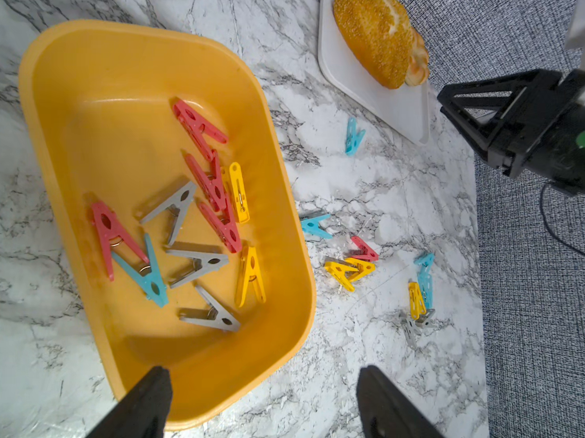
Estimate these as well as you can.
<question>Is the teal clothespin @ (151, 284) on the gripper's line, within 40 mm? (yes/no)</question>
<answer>No.</answer>
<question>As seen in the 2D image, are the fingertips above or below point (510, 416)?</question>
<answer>Above.</answer>
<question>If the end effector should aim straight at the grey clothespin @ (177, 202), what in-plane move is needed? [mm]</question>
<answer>68 mm to the left and 6 mm up.</answer>
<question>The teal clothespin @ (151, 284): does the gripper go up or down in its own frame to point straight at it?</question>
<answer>Down.</answer>
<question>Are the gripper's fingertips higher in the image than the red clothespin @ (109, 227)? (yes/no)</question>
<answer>No.</answer>
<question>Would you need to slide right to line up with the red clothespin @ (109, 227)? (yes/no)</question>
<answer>No.</answer>
